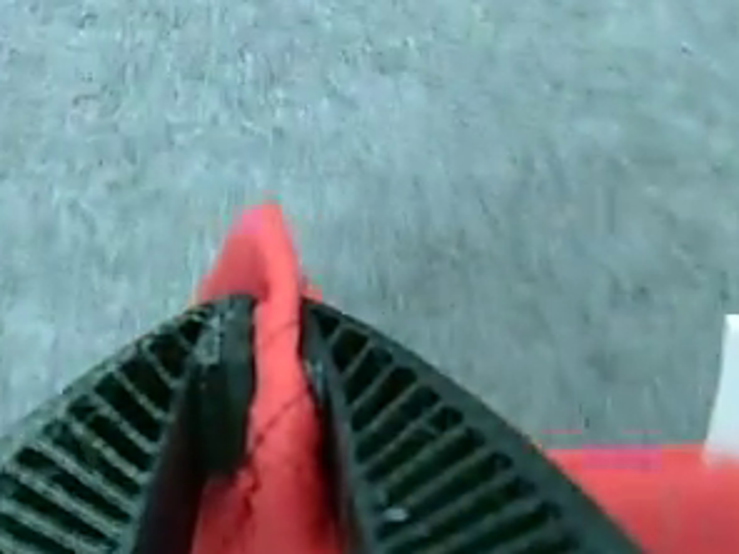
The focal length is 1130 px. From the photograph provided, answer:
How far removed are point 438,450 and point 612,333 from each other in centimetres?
19.6

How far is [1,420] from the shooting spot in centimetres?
24.1

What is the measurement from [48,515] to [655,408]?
217mm

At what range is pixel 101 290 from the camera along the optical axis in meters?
0.251

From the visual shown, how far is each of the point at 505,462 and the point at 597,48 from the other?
0.223 m

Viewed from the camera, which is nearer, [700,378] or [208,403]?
[208,403]

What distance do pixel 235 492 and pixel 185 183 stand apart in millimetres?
144

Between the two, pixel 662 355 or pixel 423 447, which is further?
pixel 662 355

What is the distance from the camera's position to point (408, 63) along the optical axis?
0.940 feet

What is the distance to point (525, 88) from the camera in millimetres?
296

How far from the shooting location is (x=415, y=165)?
0.925ft

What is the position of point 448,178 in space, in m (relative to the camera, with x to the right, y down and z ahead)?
(0.020, -0.025, 0.285)

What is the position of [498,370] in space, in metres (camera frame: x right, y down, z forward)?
(0.031, 0.022, 0.280)

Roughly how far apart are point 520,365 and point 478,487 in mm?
186

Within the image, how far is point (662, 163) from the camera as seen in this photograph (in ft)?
1.009

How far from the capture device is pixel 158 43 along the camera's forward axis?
26.6 cm

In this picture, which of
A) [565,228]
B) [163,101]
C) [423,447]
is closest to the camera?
[423,447]

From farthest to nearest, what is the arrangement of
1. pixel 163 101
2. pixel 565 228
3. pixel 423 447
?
pixel 565 228
pixel 163 101
pixel 423 447

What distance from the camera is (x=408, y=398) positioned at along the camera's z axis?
0.112 m

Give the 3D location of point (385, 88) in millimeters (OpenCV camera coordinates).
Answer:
(4, -47, 283)

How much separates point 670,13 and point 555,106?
0.049m

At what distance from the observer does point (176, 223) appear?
0.851 feet

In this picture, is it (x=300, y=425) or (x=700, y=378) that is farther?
(x=700, y=378)
